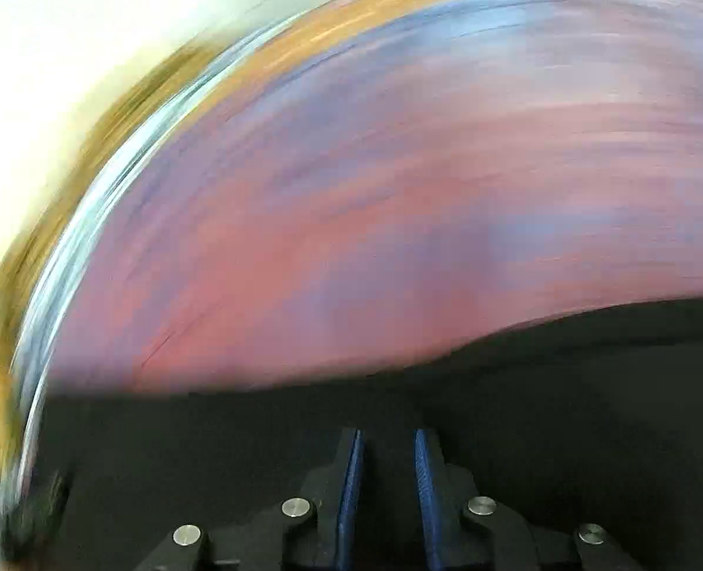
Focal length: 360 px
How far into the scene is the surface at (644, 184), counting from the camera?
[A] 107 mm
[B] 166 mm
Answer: [A] 107 mm
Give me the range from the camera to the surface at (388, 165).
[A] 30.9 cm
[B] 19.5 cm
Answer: [B] 19.5 cm
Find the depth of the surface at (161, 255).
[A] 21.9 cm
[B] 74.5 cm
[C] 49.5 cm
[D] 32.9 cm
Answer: [D] 32.9 cm
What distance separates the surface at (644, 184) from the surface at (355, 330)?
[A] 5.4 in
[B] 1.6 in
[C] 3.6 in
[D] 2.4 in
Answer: [A] 5.4 in
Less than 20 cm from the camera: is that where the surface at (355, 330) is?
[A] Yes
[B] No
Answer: [A] Yes
